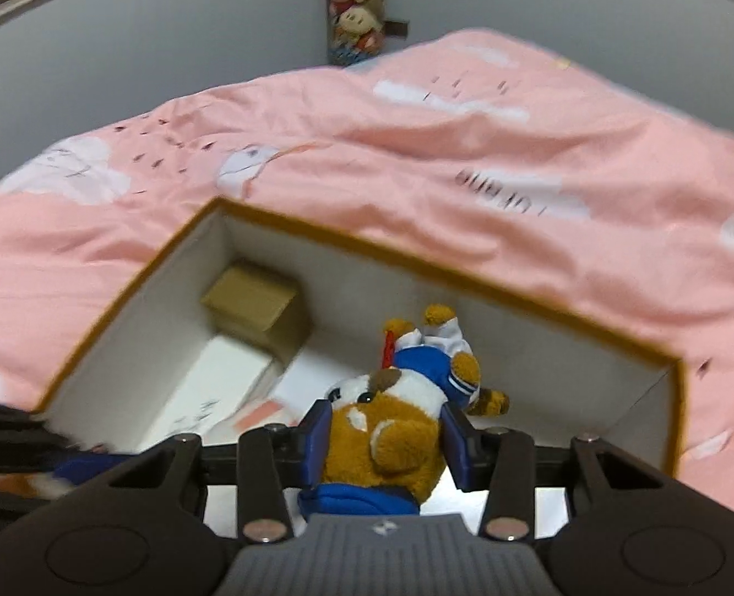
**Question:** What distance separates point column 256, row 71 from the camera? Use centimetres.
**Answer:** It's about 149 cm away.

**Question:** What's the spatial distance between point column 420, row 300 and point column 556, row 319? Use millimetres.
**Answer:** Roughly 75 mm.

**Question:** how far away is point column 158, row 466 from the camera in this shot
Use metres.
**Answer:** The depth is 0.08 m.

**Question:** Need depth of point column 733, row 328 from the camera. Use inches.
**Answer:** Maybe 11 in.

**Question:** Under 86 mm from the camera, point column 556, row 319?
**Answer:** No.

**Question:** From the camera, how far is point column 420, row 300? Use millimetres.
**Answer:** Maybe 224 mm.

